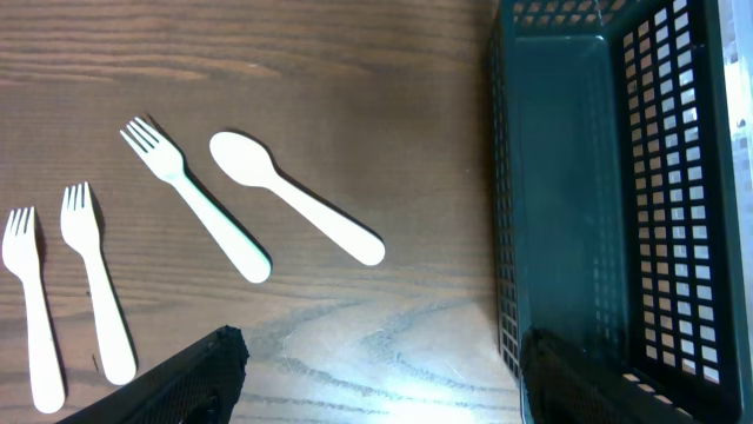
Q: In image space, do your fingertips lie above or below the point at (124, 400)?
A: above
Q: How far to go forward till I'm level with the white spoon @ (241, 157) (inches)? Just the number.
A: 8.7
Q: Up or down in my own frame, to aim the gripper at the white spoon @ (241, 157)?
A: down
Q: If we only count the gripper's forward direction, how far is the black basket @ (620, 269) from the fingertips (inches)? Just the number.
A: 7.0
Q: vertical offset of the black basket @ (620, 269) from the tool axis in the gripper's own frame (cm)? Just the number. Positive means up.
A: -9.8
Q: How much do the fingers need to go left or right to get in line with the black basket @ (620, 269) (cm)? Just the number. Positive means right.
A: 18.9
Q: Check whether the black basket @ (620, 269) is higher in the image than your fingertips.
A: yes
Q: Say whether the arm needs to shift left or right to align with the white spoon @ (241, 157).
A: left
